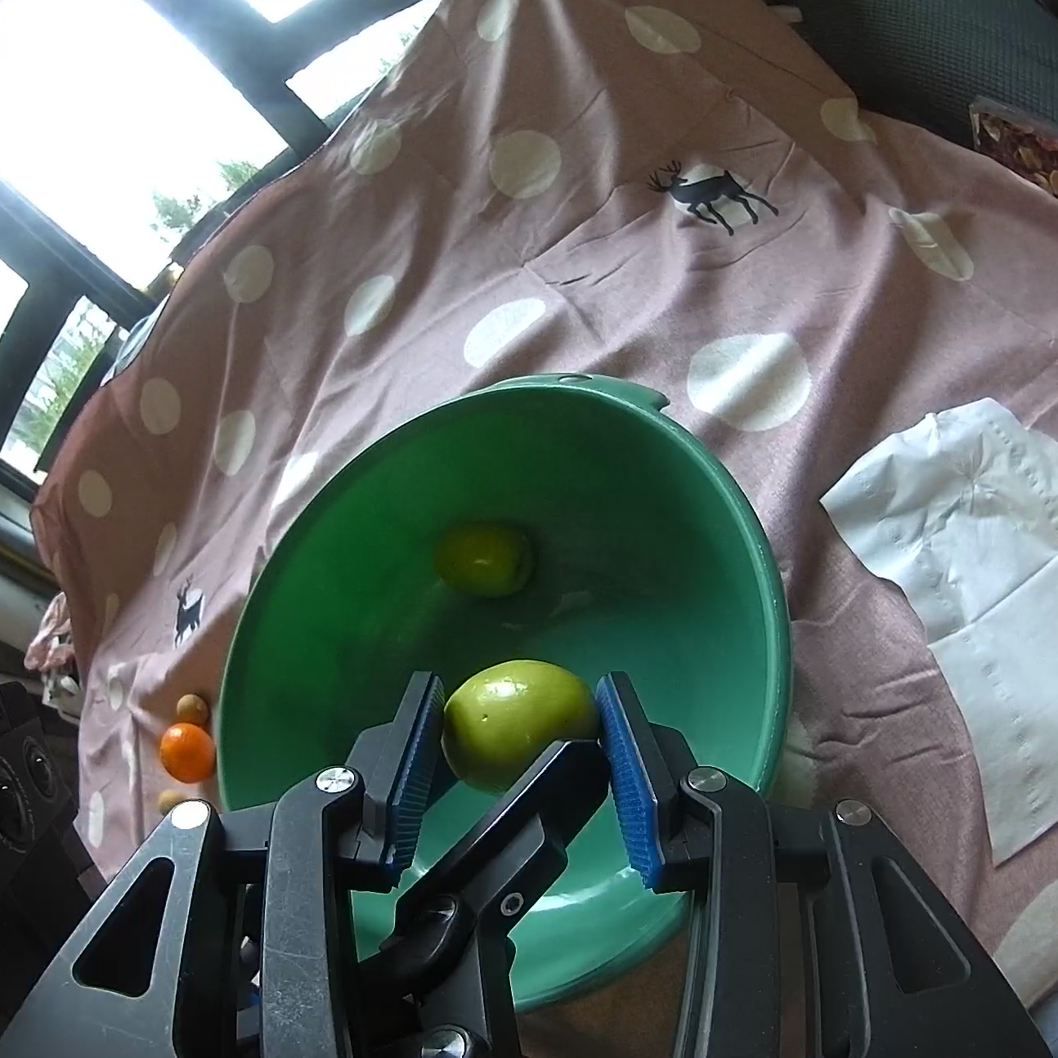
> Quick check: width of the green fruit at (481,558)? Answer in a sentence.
In reality, the green fruit at (481,558) is 3 centimeters wide.
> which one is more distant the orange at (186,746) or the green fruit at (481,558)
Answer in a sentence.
Comparing the green fruit at (481,558) and the orange at (186,746), the more distant object is the orange.
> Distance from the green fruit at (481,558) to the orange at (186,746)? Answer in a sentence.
A string stretched from the orange at (186,746) to the green fruit at (481,558) would measure 26 centimeters.
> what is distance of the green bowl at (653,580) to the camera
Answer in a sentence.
From the viewpoint of this photo, the green bowl at (653,580) is 18 centimeters away.
